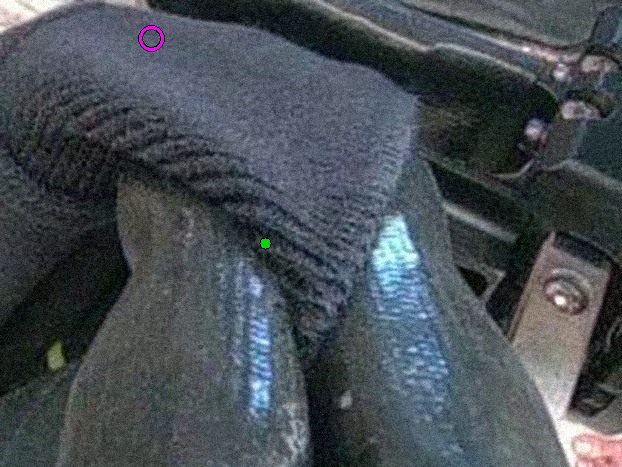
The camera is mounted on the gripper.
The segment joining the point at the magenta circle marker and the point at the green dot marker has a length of 0.036 m.
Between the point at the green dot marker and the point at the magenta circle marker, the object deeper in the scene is the point at the magenta circle marker.
